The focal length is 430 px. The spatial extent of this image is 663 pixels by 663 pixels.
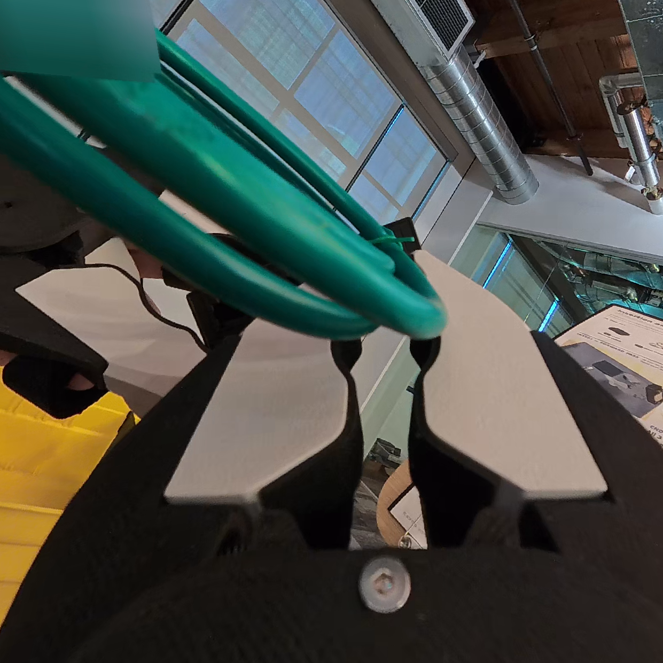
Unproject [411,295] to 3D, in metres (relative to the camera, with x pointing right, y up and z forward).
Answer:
(0.015, 0.007, 0.073)

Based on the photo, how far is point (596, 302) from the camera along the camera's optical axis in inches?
175.72

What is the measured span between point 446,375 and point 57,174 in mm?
68

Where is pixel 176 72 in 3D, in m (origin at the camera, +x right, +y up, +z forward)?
(-0.033, 0.058, 0.095)

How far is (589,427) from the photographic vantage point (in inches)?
2.77

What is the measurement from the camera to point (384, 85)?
319.4cm

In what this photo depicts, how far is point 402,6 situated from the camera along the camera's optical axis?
2.145m

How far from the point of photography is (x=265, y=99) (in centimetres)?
283.1

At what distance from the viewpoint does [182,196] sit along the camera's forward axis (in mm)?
53

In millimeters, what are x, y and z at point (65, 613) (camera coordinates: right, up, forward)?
(-30, -32, 61)

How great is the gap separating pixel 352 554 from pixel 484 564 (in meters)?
0.016

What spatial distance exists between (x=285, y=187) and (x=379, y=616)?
0.052m

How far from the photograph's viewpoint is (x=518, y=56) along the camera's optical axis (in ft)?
9.474

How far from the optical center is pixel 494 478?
0.215 ft

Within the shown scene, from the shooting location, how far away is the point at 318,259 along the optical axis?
0.059m
